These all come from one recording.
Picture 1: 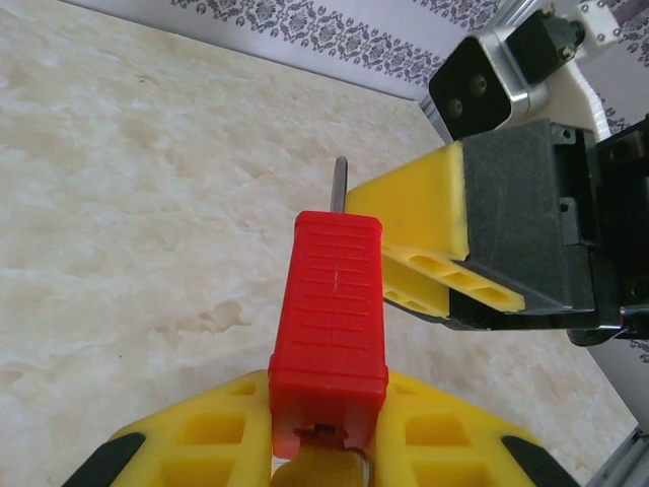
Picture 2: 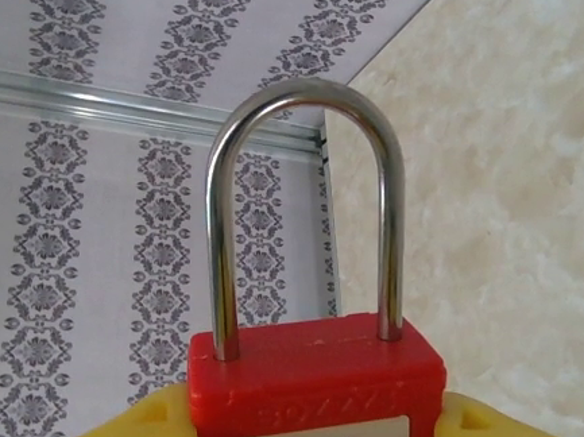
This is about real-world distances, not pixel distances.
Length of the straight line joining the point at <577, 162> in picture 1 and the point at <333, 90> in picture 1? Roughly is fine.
62 centimeters
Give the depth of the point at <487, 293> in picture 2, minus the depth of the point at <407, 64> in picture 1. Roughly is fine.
-34 centimeters
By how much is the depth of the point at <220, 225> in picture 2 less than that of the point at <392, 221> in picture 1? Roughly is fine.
4 centimeters
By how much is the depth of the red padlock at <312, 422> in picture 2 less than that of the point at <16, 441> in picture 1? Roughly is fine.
15 centimeters
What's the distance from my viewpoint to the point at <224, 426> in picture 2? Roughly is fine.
8 centimeters
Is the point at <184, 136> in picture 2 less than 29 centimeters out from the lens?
no
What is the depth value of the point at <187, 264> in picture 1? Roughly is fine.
35 centimeters
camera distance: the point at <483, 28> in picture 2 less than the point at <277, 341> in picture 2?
no
